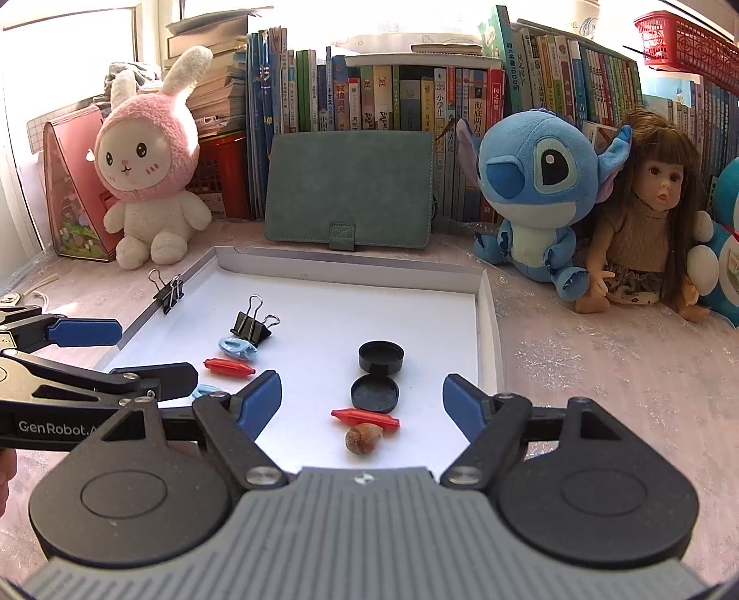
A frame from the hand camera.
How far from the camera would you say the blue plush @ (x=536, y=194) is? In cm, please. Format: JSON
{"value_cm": 29}
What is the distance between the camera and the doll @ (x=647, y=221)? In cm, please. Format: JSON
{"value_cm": 29}
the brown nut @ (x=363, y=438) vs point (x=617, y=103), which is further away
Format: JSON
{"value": "point (x=617, y=103)"}
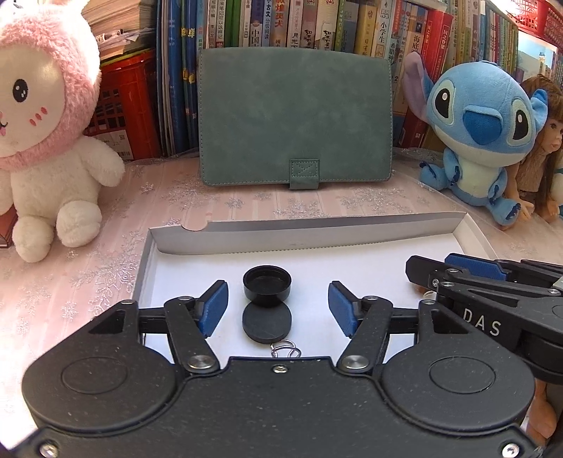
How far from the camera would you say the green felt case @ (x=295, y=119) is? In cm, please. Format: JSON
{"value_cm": 26}
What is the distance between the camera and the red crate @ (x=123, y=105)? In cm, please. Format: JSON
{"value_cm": 24}
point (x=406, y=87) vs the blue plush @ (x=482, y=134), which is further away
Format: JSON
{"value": "point (x=406, y=87)"}
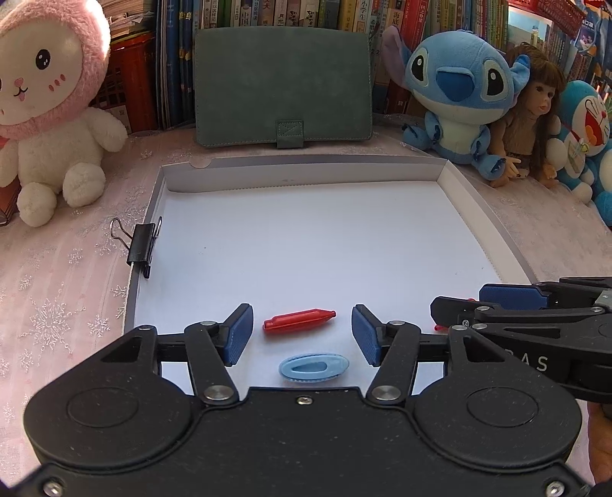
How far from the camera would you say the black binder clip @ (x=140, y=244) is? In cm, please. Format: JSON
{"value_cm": 17}
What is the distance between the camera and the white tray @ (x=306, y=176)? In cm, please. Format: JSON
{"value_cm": 27}
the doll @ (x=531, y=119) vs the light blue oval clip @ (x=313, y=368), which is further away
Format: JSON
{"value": "doll"}
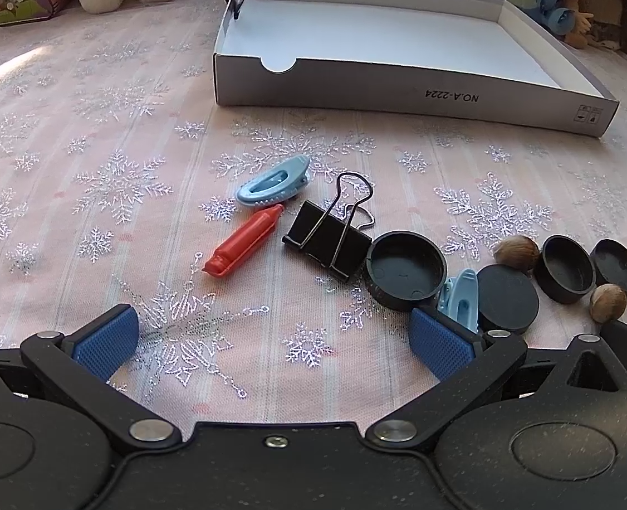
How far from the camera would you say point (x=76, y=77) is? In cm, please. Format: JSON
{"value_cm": 26}
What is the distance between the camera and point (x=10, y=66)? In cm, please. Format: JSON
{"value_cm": 27}
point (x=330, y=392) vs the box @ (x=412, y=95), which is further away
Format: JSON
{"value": "box @ (x=412, y=95)"}
